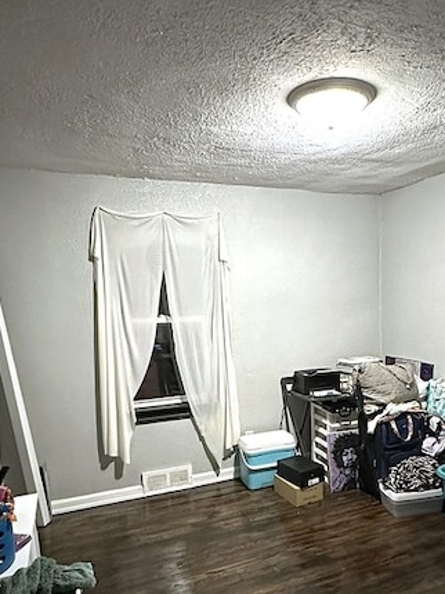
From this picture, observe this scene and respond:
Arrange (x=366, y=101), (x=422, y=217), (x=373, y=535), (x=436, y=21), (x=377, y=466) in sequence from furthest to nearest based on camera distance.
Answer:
1. (x=422, y=217)
2. (x=377, y=466)
3. (x=373, y=535)
4. (x=366, y=101)
5. (x=436, y=21)

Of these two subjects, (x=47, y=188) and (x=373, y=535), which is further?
(x=47, y=188)

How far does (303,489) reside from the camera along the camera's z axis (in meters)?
3.26

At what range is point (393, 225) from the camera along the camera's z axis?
4264 mm

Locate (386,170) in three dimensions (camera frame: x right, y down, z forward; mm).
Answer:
(1213, -898, 3574)

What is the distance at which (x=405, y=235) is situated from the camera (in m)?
4.12

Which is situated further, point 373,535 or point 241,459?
point 241,459

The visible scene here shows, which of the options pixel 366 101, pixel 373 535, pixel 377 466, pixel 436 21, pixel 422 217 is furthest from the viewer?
pixel 422 217

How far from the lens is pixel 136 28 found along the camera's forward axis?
5.67ft

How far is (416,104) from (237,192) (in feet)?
5.93

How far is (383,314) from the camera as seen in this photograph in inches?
173

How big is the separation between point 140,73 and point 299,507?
2772mm

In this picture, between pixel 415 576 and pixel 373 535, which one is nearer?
pixel 415 576

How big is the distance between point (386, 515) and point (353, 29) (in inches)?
109

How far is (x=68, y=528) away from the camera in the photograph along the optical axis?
3238 millimetres

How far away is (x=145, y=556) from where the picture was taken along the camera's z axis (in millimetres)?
2793

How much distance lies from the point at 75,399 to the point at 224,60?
2553 millimetres

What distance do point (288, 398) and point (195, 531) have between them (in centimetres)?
139

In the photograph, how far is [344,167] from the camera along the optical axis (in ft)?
11.3

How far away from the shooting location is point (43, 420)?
3.51m

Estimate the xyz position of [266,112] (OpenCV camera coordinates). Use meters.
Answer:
(0.22, -0.85, 2.42)

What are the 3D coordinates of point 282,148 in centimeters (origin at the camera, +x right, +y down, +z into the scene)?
(37, -85, 296)

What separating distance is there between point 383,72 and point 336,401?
2307 millimetres
